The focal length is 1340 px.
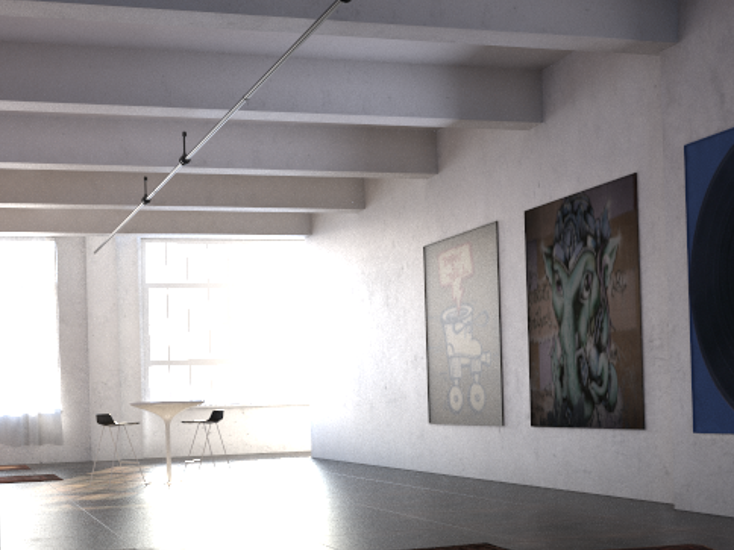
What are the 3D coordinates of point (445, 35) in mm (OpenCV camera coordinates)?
(556, -1691, 9682)

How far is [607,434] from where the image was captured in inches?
453

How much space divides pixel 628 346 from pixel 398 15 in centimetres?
354

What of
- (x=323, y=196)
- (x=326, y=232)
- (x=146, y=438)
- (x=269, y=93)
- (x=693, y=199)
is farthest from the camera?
(x=146, y=438)

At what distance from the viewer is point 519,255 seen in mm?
13343

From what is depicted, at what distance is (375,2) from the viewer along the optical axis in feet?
30.6

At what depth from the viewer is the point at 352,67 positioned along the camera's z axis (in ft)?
40.4

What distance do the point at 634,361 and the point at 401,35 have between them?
11.2 ft

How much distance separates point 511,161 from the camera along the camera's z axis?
13.5m

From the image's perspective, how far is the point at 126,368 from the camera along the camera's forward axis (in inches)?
895

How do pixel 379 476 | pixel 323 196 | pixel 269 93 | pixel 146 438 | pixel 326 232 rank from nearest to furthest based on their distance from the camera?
pixel 269 93
pixel 379 476
pixel 323 196
pixel 326 232
pixel 146 438

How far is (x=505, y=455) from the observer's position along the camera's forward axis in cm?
1365

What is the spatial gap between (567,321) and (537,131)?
6.37ft

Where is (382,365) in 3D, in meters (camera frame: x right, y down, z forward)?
(0.21, 1.20, 17.60)

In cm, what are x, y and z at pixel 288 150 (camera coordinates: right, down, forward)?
(-86, -137, 1510)

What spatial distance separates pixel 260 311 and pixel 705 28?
15.0 metres

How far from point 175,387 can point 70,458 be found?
2156 millimetres

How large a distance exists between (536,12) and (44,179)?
30.0 ft

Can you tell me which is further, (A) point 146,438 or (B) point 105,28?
(A) point 146,438

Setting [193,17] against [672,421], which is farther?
[672,421]

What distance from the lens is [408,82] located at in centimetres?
1246

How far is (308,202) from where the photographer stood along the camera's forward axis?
59.5 feet
